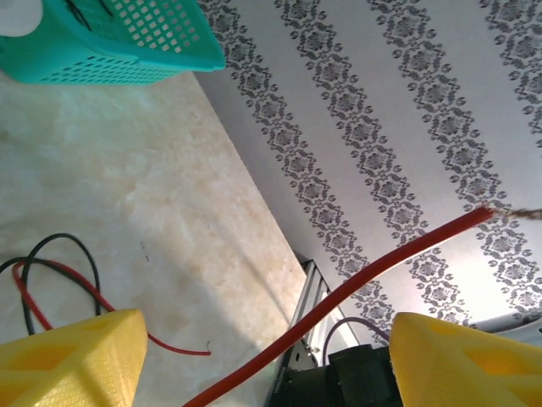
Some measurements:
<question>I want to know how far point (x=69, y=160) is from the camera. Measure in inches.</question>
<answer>Close to 11.6 inches.</answer>
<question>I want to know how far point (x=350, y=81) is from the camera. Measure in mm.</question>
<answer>Point (x=350, y=81) sits about 584 millimetres away.</answer>
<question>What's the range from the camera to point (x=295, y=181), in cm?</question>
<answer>It's roughly 67.1 centimetres from the lens.</answer>
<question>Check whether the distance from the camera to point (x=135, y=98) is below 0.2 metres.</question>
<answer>No</answer>
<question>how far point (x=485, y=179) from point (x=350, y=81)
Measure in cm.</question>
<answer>I'd say 28.9 centimetres.</answer>
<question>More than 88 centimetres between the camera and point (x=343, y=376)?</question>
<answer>No</answer>
